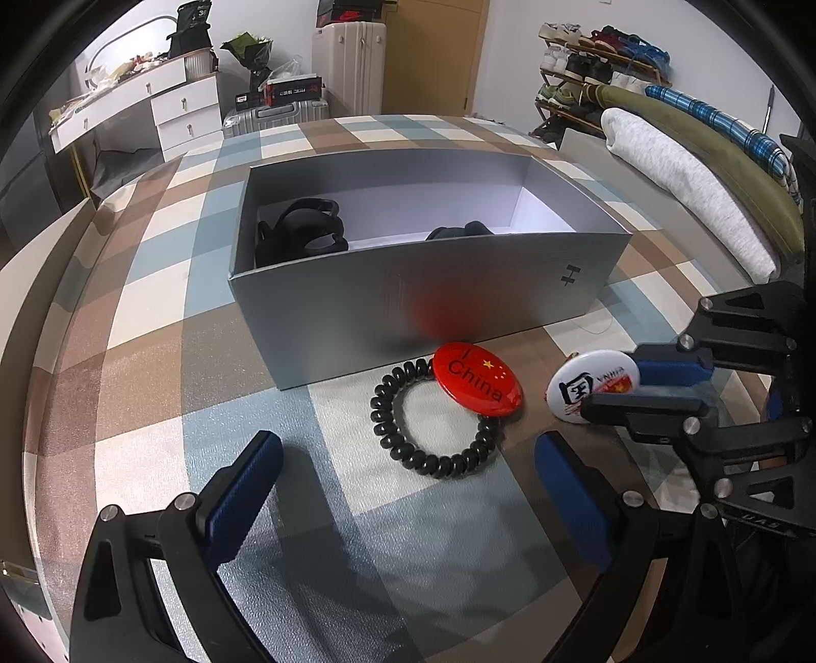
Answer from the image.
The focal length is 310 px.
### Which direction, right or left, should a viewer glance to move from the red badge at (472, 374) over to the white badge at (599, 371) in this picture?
right

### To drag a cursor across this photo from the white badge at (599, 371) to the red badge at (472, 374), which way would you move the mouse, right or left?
left

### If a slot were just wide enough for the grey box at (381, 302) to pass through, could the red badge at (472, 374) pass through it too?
yes

